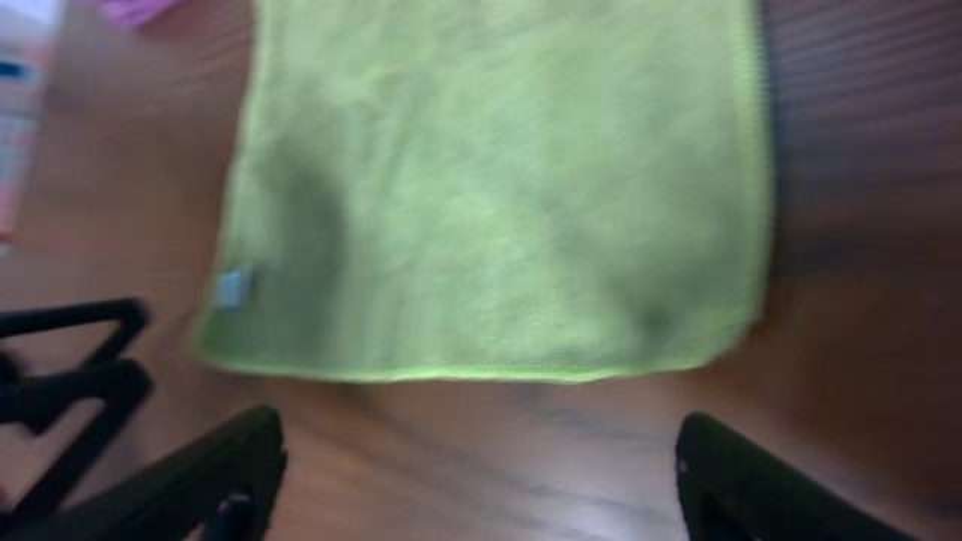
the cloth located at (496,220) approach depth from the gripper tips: 11.1 centimetres
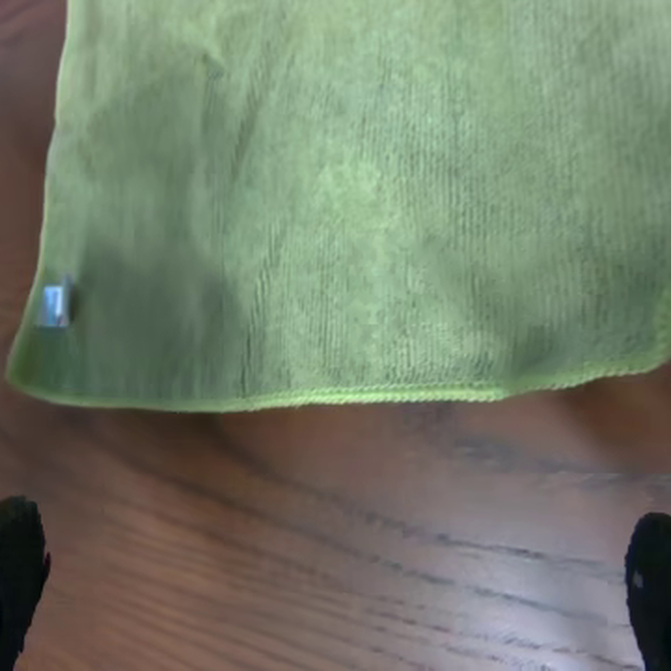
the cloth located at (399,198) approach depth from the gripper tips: 10.5 centimetres
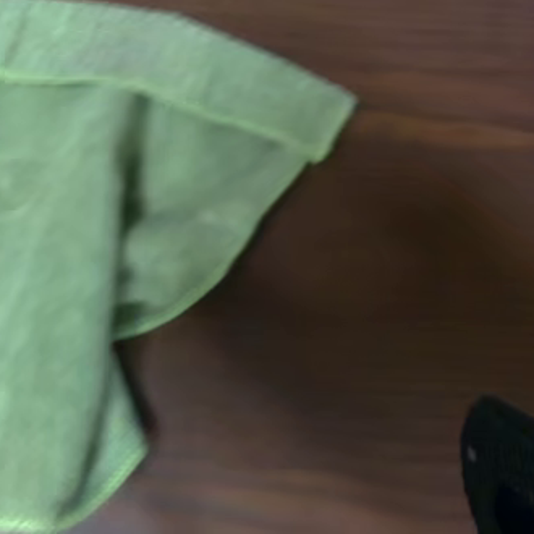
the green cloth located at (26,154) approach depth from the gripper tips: 17.1 centimetres
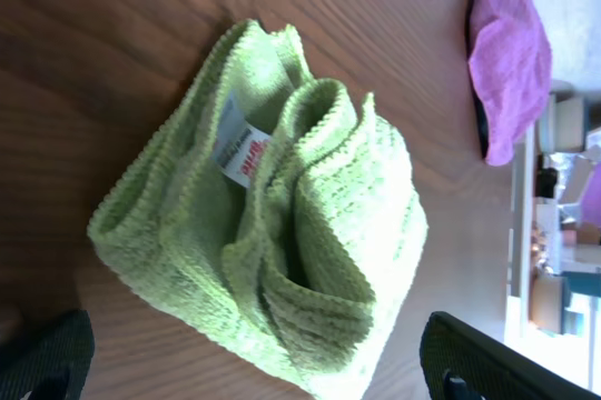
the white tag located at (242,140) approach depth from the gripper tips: 5.4 centimetres
